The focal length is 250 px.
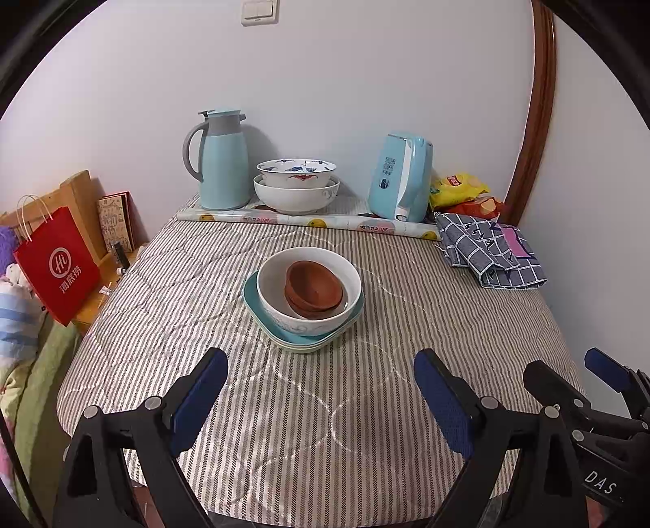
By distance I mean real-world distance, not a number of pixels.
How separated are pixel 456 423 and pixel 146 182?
35.21 inches

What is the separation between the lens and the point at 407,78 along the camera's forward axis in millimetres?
441

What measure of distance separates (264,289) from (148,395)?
202 millimetres

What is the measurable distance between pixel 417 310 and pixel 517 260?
0.329m

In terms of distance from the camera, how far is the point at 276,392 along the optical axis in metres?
0.261

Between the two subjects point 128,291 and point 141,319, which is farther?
point 128,291

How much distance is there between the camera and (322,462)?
20.6 centimetres

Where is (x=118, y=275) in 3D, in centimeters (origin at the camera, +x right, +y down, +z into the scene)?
(-64.7, -2.1, 60.3)

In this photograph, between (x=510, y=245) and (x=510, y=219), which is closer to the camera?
(x=510, y=245)

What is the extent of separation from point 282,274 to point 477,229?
1.455 feet

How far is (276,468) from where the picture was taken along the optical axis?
19.7 cm

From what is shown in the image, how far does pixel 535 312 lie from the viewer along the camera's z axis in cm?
38.2

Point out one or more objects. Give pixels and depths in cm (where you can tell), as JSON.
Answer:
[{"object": "blue kettle", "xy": [401, 178], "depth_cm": 48.3}, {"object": "white bowl", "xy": [309, 320]}, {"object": "light blue thermos jug", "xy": [221, 162], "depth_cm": 47.8}, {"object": "folded checked cloth", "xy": [492, 250]}, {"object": "red paper bag", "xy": [58, 266]}]

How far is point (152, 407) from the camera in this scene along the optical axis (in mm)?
65

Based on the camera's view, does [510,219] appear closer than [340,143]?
No

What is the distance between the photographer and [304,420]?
23.9 cm

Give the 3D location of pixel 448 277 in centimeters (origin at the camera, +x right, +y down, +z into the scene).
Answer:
(24.3, -1.0, 43.5)

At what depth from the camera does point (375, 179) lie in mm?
539
